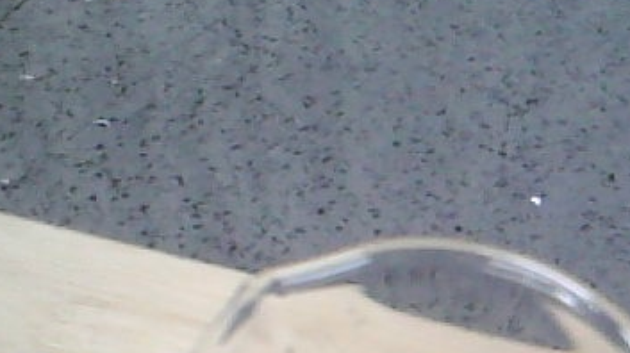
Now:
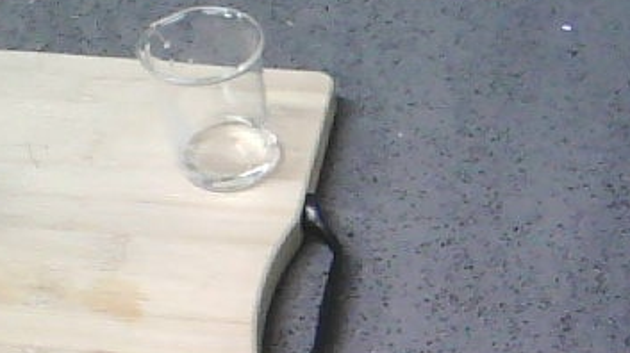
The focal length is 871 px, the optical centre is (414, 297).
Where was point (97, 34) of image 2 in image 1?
[139, 169]
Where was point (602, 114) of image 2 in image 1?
out of view
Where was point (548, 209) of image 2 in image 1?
out of view
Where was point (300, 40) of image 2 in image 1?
[561, 244]
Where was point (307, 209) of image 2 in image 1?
out of view
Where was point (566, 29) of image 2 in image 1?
out of view
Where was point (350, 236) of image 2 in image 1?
out of view
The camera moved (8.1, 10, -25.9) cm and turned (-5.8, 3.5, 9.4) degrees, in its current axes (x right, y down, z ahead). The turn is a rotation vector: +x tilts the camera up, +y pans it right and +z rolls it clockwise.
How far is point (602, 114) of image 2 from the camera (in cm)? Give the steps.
Same point in image 1: out of view, so can't triangulate
Estimated depth: about 43.8 cm
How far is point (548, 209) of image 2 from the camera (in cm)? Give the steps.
Same point in image 1: out of view, so can't triangulate
Estimated depth: about 39.4 cm
